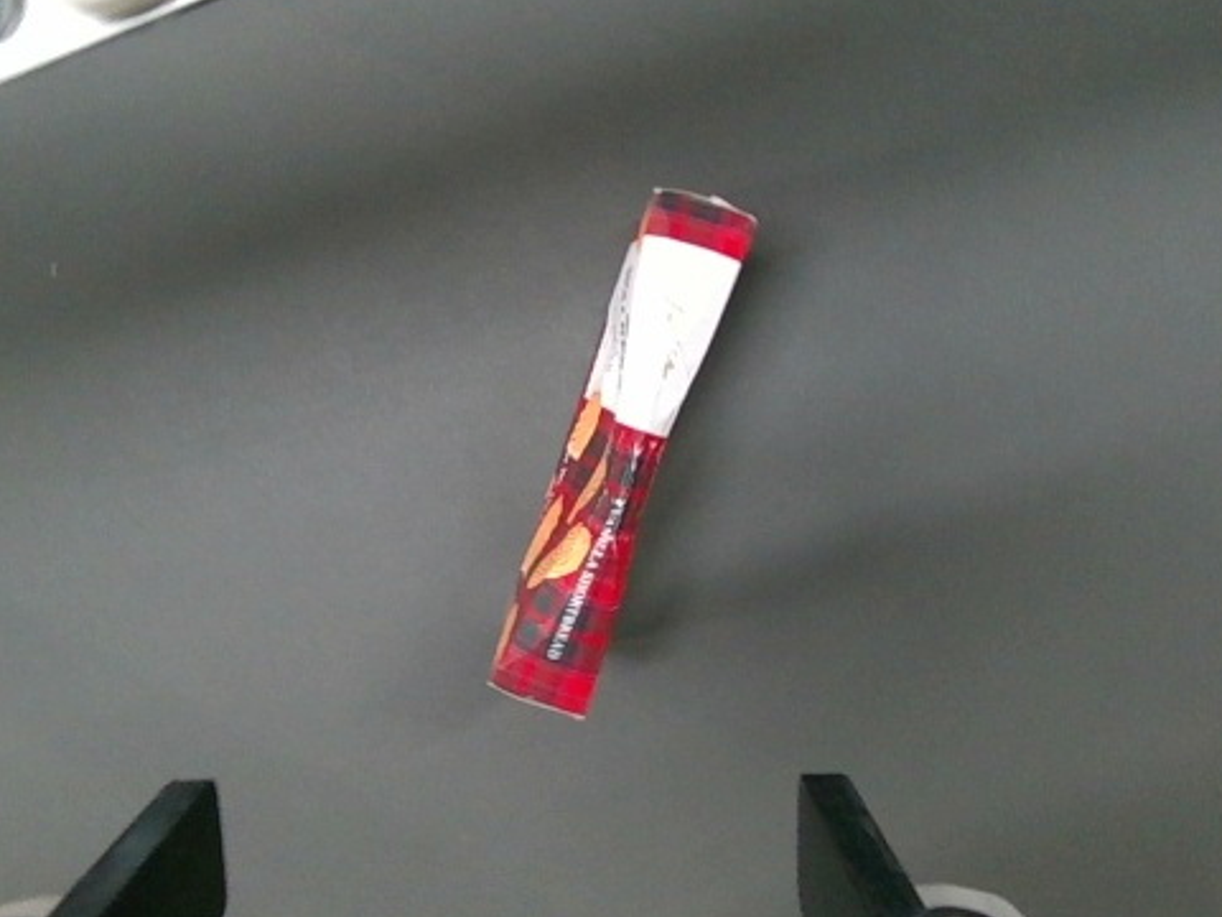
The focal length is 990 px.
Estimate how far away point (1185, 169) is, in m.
0.46
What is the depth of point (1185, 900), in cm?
49.9
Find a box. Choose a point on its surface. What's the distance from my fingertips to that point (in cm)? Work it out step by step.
Where the fingertips would meet: pixel (502, 786), depth ≈ 16.3 cm
Box: pixel (619, 459), depth ≈ 38.0 cm
Forward = object depth - fingertip depth = 38.0 - 16.3 = 21.7 cm
Right of the fingertips ≈ 2.9 cm
Down from the fingertips ≈ -5.6 cm
Distance = √(forward² + right² + down²) = √(21.7² + 2.9² + (-5.6)²) = 22.6 cm
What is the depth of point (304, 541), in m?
0.50
